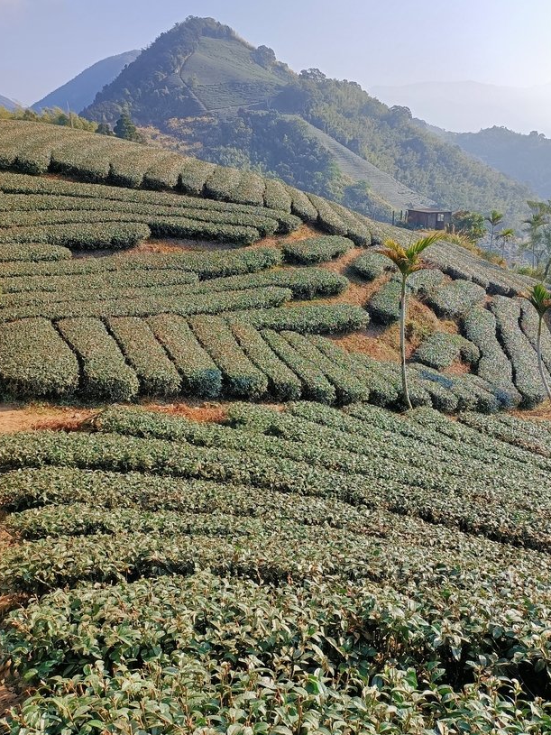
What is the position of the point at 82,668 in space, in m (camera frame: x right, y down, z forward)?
(-1.48, 2.31, 4.35)

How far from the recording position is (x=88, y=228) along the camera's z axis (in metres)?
19.8

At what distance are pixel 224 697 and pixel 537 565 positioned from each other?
5.63 meters

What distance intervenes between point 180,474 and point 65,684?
18.5 ft

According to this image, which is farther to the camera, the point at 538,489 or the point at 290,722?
the point at 538,489

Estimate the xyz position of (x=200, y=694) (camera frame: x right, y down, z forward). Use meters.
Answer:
(-0.49, 2.16, 3.73)

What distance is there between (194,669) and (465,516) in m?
6.95

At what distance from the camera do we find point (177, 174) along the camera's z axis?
84.8 ft

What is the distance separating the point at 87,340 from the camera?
14322 mm

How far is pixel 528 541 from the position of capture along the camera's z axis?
30.8ft

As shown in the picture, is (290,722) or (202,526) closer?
(290,722)

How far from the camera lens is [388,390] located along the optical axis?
1634cm

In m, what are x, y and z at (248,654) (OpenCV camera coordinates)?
(-0.21, 2.30, 4.49)

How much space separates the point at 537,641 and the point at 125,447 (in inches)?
289

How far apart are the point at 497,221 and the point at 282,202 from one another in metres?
27.8

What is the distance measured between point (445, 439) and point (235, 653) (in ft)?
35.6

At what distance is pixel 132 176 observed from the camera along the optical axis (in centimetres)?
2443

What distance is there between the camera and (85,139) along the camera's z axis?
92.1 ft

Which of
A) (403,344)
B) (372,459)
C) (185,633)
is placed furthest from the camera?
(403,344)

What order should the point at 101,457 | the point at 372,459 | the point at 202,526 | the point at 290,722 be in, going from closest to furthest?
the point at 290,722 < the point at 202,526 < the point at 101,457 < the point at 372,459

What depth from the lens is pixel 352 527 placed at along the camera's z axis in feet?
28.0

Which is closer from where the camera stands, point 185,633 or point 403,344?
point 185,633

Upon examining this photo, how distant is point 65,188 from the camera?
2231 centimetres
